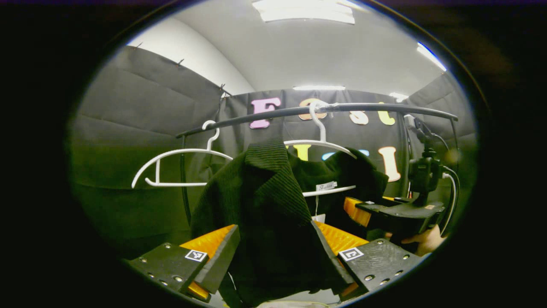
Measured in 3D, the distance from point column 260, row 61 to point column 207, row 132 is 1.933 m.
Going straight from point column 285, row 224 to point column 303, row 220 covers 0.024 m.
By my estimate, point column 303, row 220 is 0.137 m from the camera.
As for point column 285, row 224 and point column 325, row 212, the farther away is point column 325, row 212.
Relative to the camera, point column 207, row 132 sits at a depth of 1.112 m.
Of the two, point column 169, row 115 and point column 260, row 61, the one nearest the camera is point column 169, row 115.
The camera is separated from point column 354, row 177 by 0.273 m.
The segment joining point column 325, row 212 and point column 169, row 115 has a length of 1.099 m.
